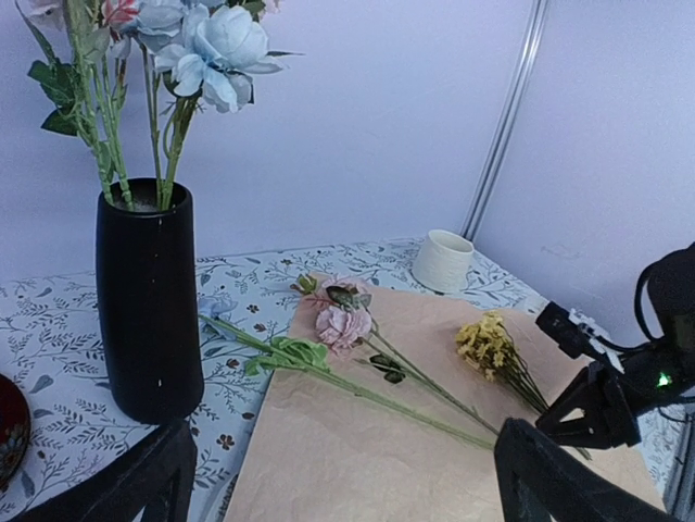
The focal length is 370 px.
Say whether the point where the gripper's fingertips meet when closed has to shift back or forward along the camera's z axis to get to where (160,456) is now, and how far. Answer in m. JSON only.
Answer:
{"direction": "back", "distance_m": 0.020}

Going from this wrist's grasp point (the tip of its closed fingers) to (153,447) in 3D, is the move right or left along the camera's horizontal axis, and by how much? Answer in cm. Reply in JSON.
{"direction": "left", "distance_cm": 4.7}

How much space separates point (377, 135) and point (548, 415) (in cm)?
52.5

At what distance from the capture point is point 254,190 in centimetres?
56.4

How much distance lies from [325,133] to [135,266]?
429 mm

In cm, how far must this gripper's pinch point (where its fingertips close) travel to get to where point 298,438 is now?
26.1

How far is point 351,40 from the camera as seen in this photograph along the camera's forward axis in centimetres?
51.5

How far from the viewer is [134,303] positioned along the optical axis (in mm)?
231

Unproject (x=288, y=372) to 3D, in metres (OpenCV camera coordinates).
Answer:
(-0.063, 0.131, 0.402)

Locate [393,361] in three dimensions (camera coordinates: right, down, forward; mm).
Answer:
(62, 131, 447)

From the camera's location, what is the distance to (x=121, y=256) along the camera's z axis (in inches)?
8.48

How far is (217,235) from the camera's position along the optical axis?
566 mm

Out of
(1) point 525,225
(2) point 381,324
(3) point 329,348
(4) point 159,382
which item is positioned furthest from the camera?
(1) point 525,225

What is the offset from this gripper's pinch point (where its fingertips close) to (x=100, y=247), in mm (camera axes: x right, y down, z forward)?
(-170, -58, 125)

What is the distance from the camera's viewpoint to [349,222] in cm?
71.3

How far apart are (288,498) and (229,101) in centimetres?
30.5

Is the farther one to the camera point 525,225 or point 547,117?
point 525,225

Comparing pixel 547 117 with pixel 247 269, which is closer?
pixel 247 269

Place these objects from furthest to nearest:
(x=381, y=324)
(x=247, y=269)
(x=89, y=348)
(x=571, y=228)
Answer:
(x=571, y=228) > (x=247, y=269) > (x=381, y=324) > (x=89, y=348)

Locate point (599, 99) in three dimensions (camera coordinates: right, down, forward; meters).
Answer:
(0.555, -0.340, 0.622)

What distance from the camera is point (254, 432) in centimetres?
30.9

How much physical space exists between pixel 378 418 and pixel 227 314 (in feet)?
0.76

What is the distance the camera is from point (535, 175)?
0.79 m

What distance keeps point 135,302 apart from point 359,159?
498 mm

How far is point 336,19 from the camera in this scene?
48.3 cm

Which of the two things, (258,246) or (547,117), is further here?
(547,117)

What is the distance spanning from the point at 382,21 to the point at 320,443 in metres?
0.60
